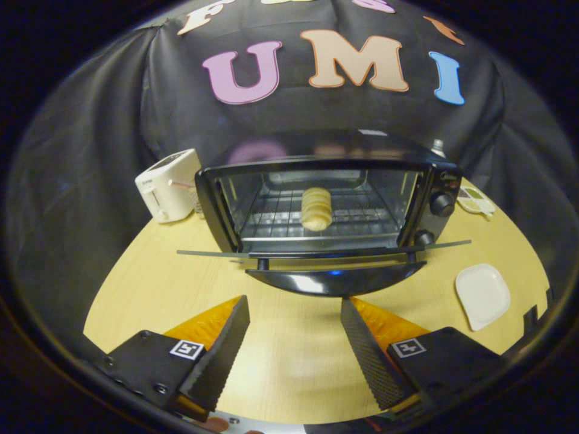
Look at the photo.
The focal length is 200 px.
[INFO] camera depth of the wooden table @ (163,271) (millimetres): 324
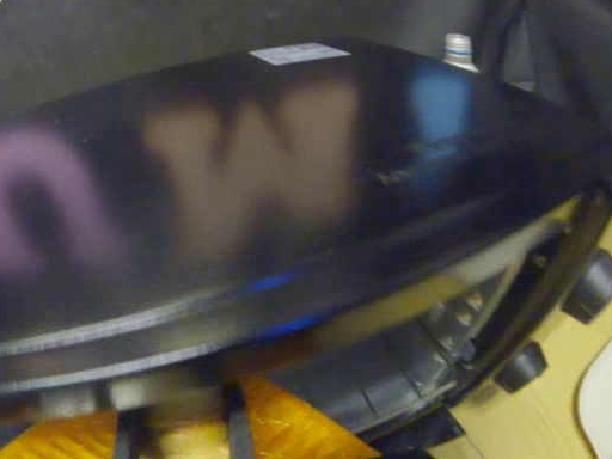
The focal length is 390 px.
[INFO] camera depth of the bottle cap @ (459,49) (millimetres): 336
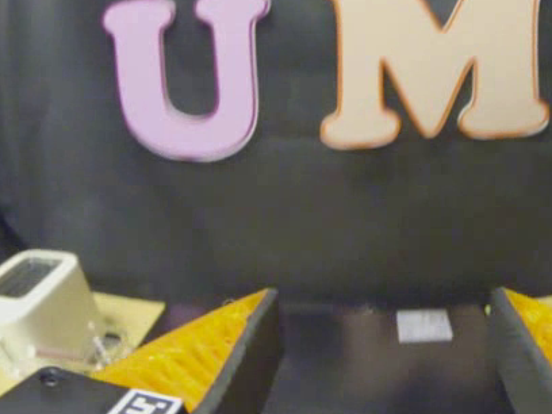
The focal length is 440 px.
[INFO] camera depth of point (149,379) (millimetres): 101
